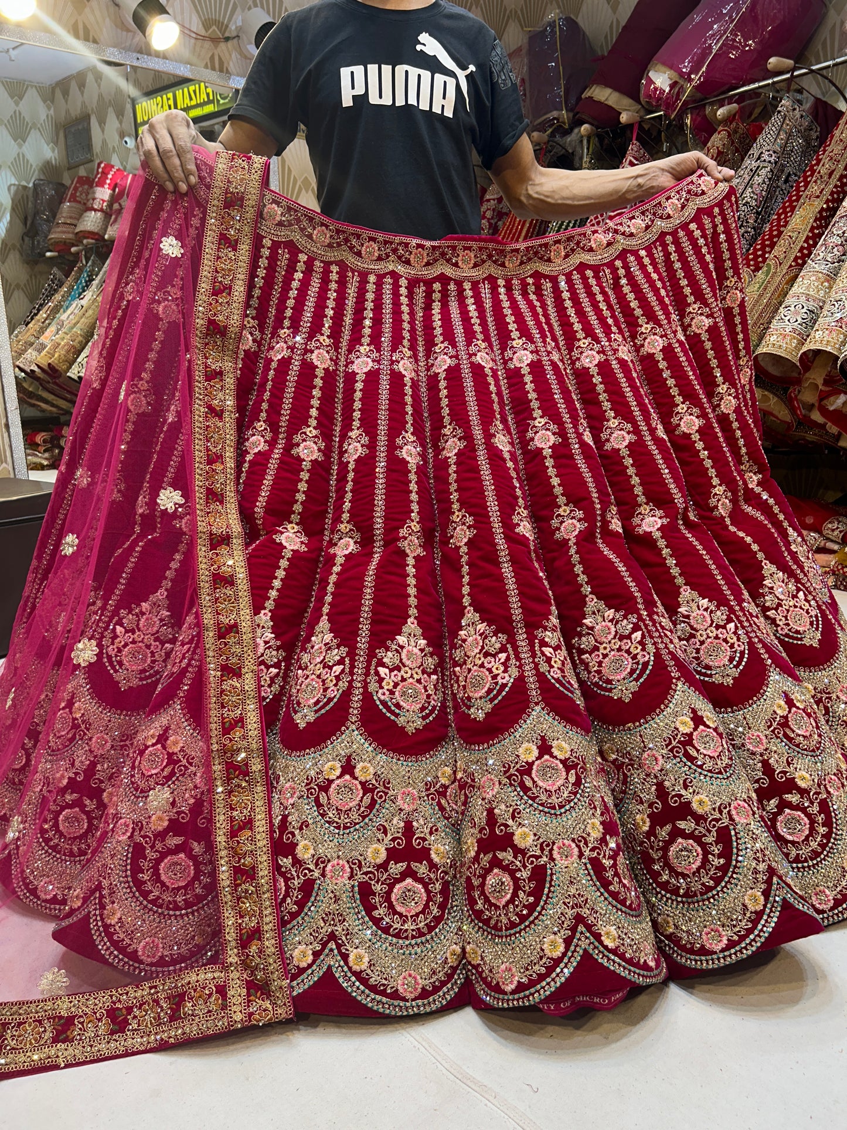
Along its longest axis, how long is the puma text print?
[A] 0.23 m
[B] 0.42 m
A

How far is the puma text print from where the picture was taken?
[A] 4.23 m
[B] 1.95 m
B

